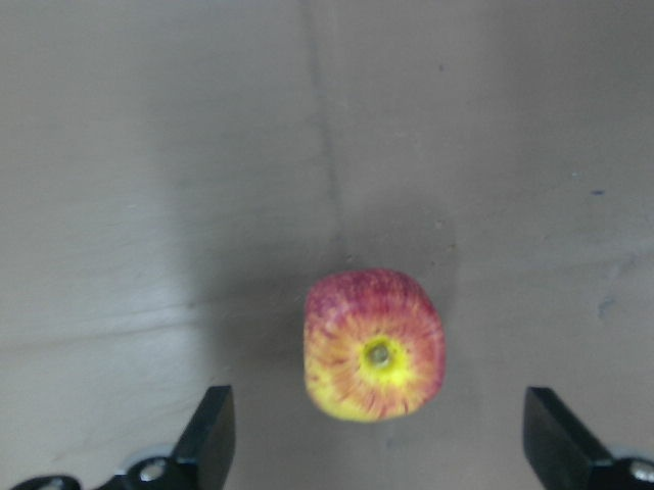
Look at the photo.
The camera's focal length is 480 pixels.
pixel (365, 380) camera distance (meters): 0.192
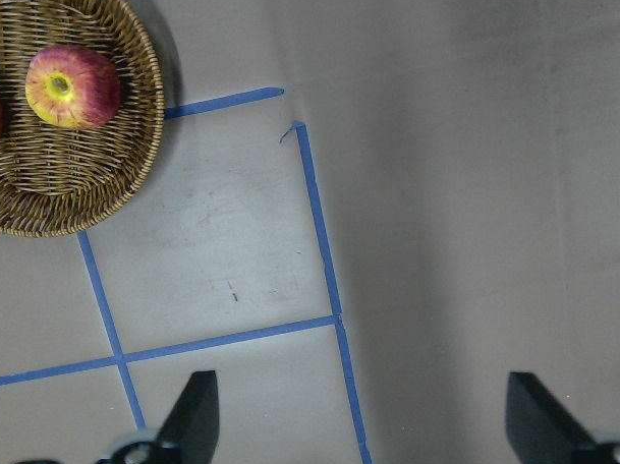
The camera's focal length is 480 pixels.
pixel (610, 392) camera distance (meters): 0.524
